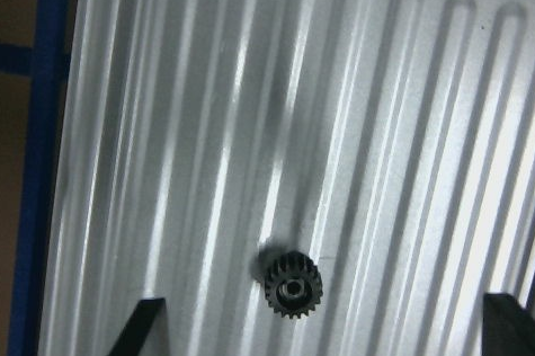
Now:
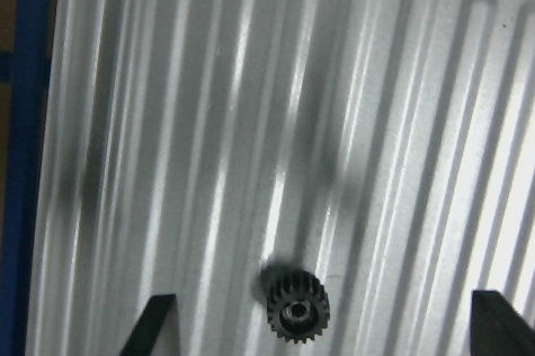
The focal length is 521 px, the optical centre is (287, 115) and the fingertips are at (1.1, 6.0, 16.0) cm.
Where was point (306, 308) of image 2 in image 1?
[300, 286]
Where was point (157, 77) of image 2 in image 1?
[166, 71]
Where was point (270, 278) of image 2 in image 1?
[268, 259]
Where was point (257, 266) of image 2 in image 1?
[255, 247]
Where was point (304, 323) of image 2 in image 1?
[299, 300]
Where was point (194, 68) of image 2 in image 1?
[200, 63]
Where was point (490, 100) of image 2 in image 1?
[470, 96]
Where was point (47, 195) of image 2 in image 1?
[64, 180]
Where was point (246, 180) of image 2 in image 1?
[246, 168]
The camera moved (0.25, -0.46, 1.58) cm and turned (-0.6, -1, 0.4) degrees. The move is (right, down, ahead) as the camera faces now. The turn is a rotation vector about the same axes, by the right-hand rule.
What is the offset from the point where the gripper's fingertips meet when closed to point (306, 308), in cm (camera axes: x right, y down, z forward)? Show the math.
Match in image 1: (300, 286)
Lens distortion: small
With the camera's turn undone = (300, 286) rotated by (0.6, 1, -0.4) degrees = (310, 280)
Shift in y = 280 - 308 = -28 px
Pixels from centre = 280 - 115 = 165 px
Depth = (focal length * move down - pixels from centre * move ahead) / shift = (521 * (-0.46) - 165 * 1.58) / (-28) = (-239.66 - 260.7) / (-28) = -500.36 / (-28) = 17.9 cm
Right of the camera = (x - centre x) * depth / focal length = (306 - 287) * 17.9 / 521 = 0.7 cm
Down from the camera = (y - centre y) * depth / focal length = (308 - 115) * 17.9 / 521 = 6.6 cm
From the fingertips = (right, down, depth) - fingertips = (0.7, 6.6, 17.9) - (1.1, 6.0, 16.0) = (-0.4, 0.6, 1.9) cm
Would closing now pinch that exact spot? no
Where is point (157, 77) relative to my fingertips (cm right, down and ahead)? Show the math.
Match in image 1: (166, 71)
Lens distortion: small
With the camera's turn undone = (166, 71) rotated by (0.6, 1, -0.4) degrees = (175, 66)
Shift in x = 175 - 157 = 18 px
Pixels from centre = 175 - 287 = -112 px
Depth = (focal length * move right - pixels from centre * move ahead) / shift = (521 * 0.25 - (-112) * 1.58) / 18 = (130.25 - (-176.96)) / 18 = 307.21 / 18 = 17.1 cm
Right of the camera = (x - centre x) * depth / focal length = (157 - 287) * 17.1 / 521 = -4.3 cm
Down from the camera = (y - centre y) * depth / focal length = (77 - 115) * 17.1 / 521 = -1.2 cm
From the fingertips = (right, down, depth) - fingertips = (-4.3, -1.2, 17.1) - (1.1, 6.0, 16.0) = (-5.4, -7.2, 1.1) cm
Would closing now pinch that exact spot? no
